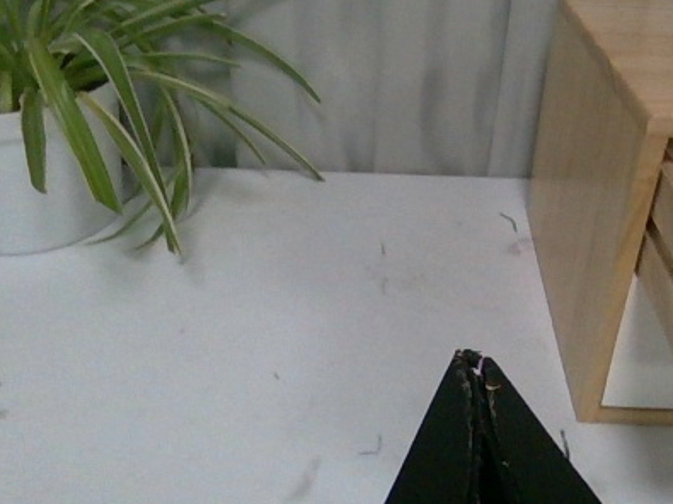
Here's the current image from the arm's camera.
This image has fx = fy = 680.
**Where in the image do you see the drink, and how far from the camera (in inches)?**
I'd need a view that shows the drink, and this one doesn't.

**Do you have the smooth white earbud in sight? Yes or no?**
no

**The surface at 636,213 or the surface at 5,246: which one is nearer the camera?**
the surface at 636,213

**Depth of the surface at 481,58 from the viewer, in inches?**
24.6 inches

**How far off is the potted spider plant located at 2,160 from whoever took this picture, in inches?**
20.8 inches

